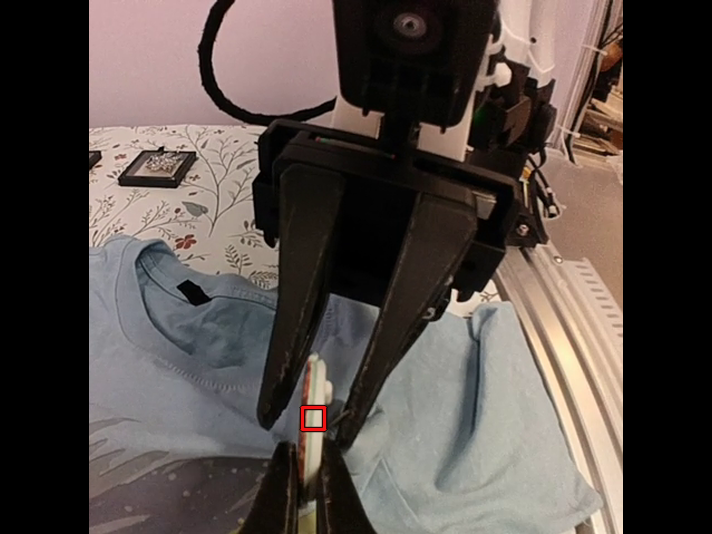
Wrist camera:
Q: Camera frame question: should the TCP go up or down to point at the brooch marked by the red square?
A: Up
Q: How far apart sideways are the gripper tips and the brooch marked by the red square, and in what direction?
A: Right 0.002 m
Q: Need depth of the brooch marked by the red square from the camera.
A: 0.086 m
